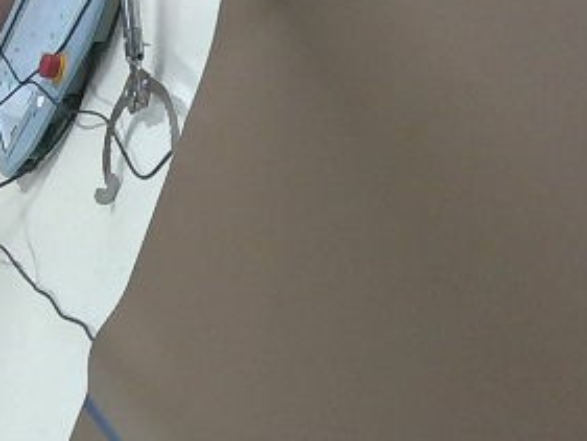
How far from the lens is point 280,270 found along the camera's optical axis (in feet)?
1.990

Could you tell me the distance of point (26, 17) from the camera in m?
1.198

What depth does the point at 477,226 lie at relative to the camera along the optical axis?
0.497 meters

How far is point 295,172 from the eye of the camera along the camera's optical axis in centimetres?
61.4

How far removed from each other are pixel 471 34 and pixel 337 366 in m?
0.196

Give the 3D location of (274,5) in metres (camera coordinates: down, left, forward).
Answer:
(-0.147, 0.013, 0.660)

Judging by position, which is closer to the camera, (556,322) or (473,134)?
(556,322)

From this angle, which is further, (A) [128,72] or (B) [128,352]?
(A) [128,72]

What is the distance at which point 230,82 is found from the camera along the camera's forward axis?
687 millimetres

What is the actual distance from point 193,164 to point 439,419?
0.290 metres

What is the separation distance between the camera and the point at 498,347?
0.474 metres

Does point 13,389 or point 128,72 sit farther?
point 13,389

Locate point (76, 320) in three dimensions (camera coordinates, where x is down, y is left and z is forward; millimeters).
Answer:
(107, 232, 1025)

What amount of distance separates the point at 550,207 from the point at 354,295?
13.1cm

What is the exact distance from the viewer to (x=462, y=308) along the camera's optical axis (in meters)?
0.495

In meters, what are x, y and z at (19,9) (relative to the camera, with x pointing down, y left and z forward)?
(-0.273, 0.354, 1.222)

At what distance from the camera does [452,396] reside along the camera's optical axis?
0.489m

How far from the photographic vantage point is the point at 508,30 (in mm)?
505

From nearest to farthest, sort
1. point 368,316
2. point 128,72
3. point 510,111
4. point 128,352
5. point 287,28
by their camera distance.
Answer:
point 510,111 → point 368,316 → point 287,28 → point 128,352 → point 128,72

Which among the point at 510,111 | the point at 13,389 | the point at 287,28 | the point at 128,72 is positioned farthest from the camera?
the point at 13,389

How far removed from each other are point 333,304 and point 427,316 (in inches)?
2.79

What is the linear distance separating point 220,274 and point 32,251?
554mm

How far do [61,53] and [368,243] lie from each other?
25.71 inches
